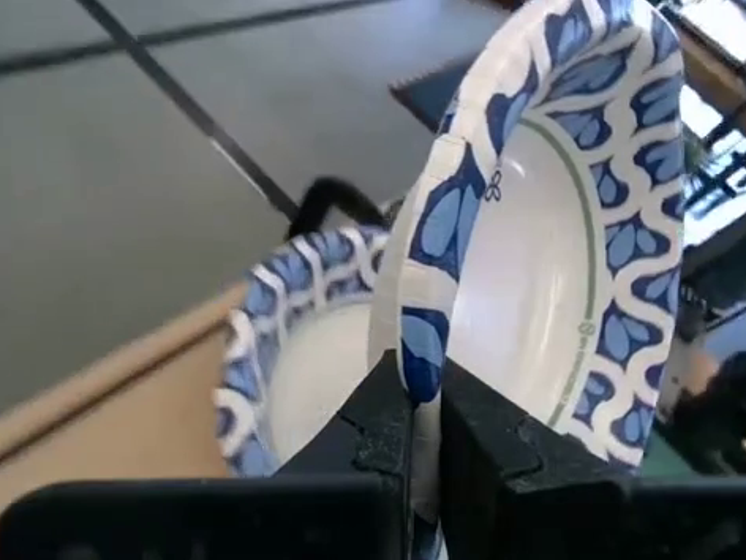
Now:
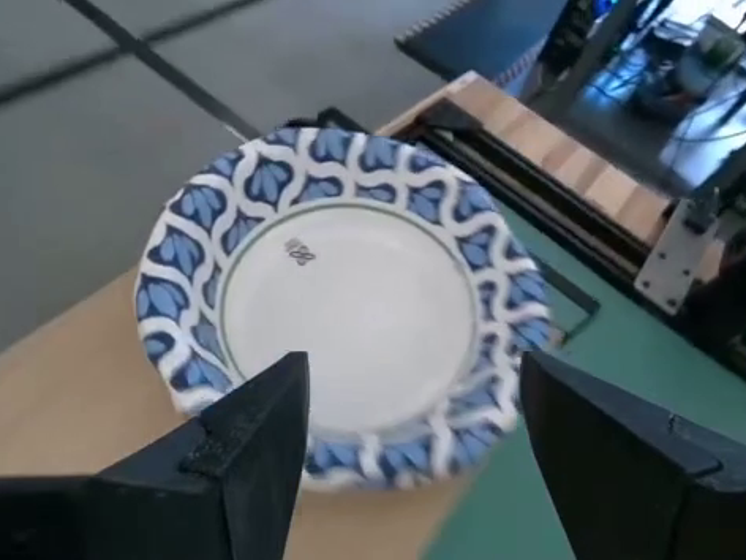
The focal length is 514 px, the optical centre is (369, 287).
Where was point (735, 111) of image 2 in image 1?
[689, 207]
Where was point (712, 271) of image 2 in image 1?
[700, 384]
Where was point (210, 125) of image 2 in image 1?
[197, 139]
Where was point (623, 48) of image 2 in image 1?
hidden
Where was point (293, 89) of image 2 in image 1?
[285, 116]
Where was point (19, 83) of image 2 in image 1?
[0, 60]
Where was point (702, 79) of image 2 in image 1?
hidden
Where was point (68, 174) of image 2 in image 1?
[39, 165]
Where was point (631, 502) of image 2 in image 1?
on the gripper
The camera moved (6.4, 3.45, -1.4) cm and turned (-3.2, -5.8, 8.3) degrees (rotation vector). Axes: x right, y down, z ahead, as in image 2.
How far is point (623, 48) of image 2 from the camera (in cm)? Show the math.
Match in image 1: hidden, so can't triangulate
Depth by eye: about 246.4 cm
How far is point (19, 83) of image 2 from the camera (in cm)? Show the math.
Match in image 1: (0, 60)
Lens distortion: small
Corrected for the turn = (0, 60) rotated by (3.2, 5.8, -8.3) degrees = (38, 92)
Disparity in x = 38 - 19 = 19 px
Pixels from centre = 38 - 369 = -331 px
Depth = (focal length * move right - pixels from centre * move ahead) / disparity = (514 * 6.4 - (-331) * (-1.4)) / 19 = (3289.6 - 463.4) / 19 = 2826.2 / 19 = 148.7 cm
